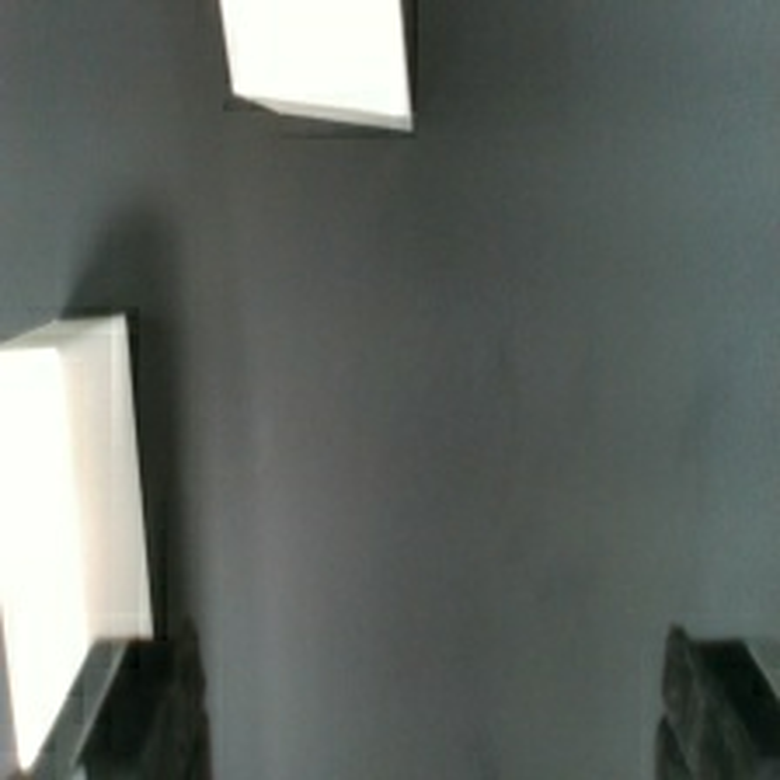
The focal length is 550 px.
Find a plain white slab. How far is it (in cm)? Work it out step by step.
Pixel: (336, 60)
Opposite edges: (231, 64), (405, 64)
Apparent size = 405 - 231 = 174 px
True size ≈ 3.5 cm
Depth = focal length × true size / apparent size = 550 × 3.5 / 174 = 11.1 cm
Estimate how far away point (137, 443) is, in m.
0.160
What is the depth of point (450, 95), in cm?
14.4
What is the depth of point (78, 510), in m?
0.138
